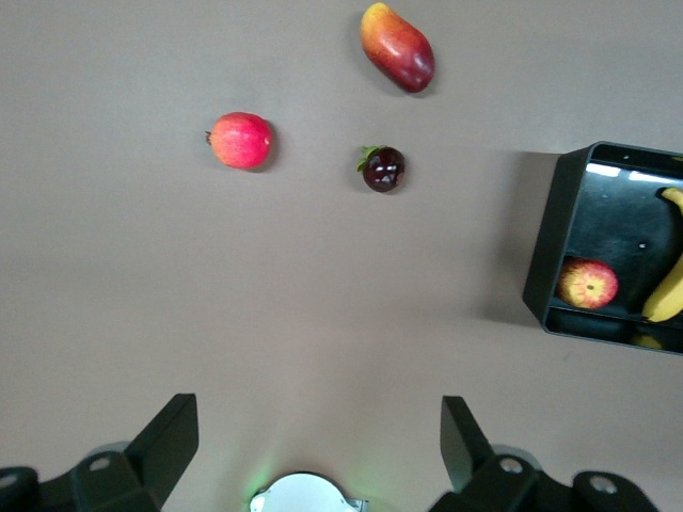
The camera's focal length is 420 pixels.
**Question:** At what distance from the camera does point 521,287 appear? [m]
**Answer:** About 0.621 m

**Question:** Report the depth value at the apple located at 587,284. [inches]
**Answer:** About 21.5 in

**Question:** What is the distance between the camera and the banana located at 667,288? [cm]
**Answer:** About 57.6 cm

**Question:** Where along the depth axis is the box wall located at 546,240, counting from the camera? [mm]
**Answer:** About 565 mm

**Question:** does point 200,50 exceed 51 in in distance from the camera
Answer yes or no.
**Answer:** No

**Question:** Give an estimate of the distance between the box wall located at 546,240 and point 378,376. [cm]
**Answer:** About 32.4 cm

